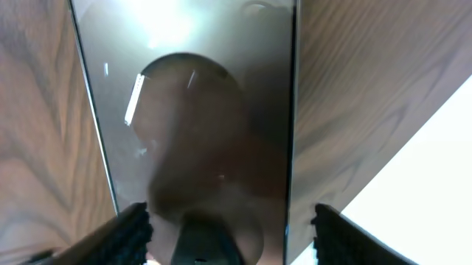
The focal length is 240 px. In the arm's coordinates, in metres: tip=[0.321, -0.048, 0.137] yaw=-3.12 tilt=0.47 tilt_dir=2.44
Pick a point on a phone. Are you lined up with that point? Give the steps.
Phone: at (189, 59)
Where the gripper would land: (172, 57)
Error right in the picture ≈ 0.013 m
Error up in the picture ≈ -0.004 m
Picture right, in the arm's axes = (cos(yaw), sin(yaw)) = (cos(-3.12), sin(-3.12)) = (-1.000, -0.022)
Picture up, in the arm's axes = (-sin(yaw), cos(yaw)) = (0.022, -1.000)
Move = error right · picture right + error up · picture up = 0.013 · (-1.000, -0.022) + (-0.004) · (0.022, -1.000) = (-0.013, 0.004) m
Goal = tip + move = (0.321, -0.048) + (-0.013, 0.004) = (0.308, -0.044) m
Length of the move = √((-0.013)² + 0.004²) = 0.014 m
Lined up (within 0.02 m)? 0.014 < 0.02, so yes
